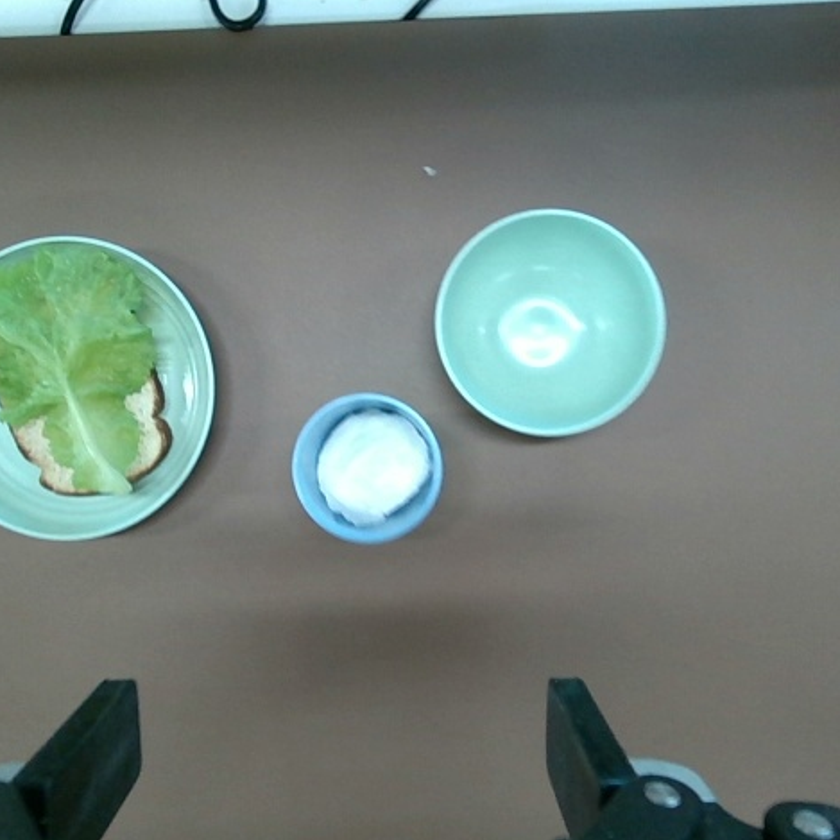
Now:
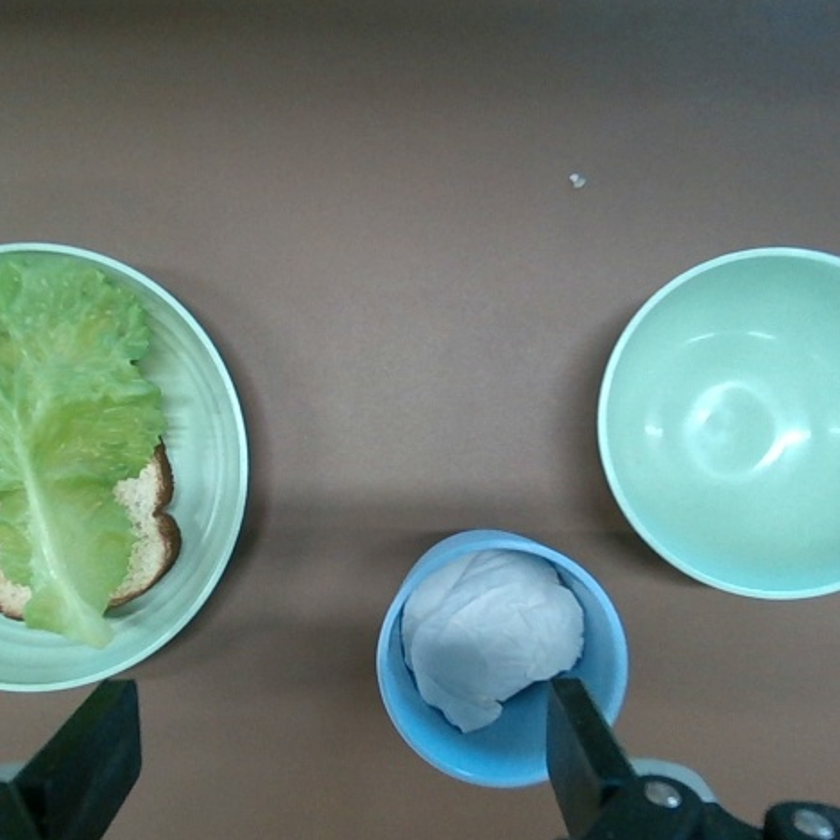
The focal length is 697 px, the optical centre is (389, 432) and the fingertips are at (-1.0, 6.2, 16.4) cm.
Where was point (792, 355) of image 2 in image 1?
[569, 280]
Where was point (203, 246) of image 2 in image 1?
[174, 231]
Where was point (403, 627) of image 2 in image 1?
[318, 470]
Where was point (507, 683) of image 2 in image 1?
[389, 503]
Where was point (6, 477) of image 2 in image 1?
[52, 393]
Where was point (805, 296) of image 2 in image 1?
[567, 240]
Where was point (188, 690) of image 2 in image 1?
[184, 539]
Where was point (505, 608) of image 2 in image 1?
[385, 454]
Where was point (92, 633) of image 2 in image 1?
[118, 486]
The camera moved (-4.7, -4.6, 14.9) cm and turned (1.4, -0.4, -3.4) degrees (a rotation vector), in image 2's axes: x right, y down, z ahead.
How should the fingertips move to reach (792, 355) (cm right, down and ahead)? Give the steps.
Match in image 1: (569, 280)
Lens distortion: small
Corrected for the turn = (569, 280) rotated by (-1.4, 0.4, 3.4) degrees = (581, 309)
Disparity in x = 581 - 792 = -211 px
Pixels from centre = 581 - 389 = 192 px
Depth = (focal length * move right - pixels from centre * move ahead) / disparity = (697 * (-4.7) - 192 * 14.9) / (-211) = (-3275.9 - 2860.8) / (-211) = -6136.7 / (-211) = 29.1 cm
Right of the camera ≈ 17.0 cm
Down from the camera ≈ -3.2 cm
Offset = (right, down, depth) - fingertips = (17.0, -3.2, 29.1) - (-1.0, 6.2, 16.4) = (18.0, -9.4, 12.7) cm
Is that point where the fingertips would close? no
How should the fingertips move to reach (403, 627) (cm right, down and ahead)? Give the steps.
Match in image 1: (318, 470)
Lens distortion: small
Corrected for the turn = (318, 470) rotated by (-1.4, 0.4, 3.4) degrees = (320, 483)
Disparity in y = 483 - 627 = -144 px
Pixels from centre = 483 - 432 = 51 px
Depth = (focal length * move down - pixels from centre * move ahead) / disparity = (697 * (-4.6) - 51 * 14.9) / (-144) = (-3206.2 - 759.9) / (-144) = -3966.1 / (-144) = 27.5 cm
Right of the camera = (x - centre x) * depth / focal length = (403 - 389) * 27.5 / 697 = 0.6 cm
Down from the camera = (y - centre y) * depth / focal length = (627 - 432) * 27.5 / 697 = 7.7 cm
Offset = (right, down, depth) - fingertips = (0.6, 7.7, 27.5) - (-1.0, 6.2, 16.4) = (1.6, 1.5, 11.1) cm
Is that point where the fingertips would close? no
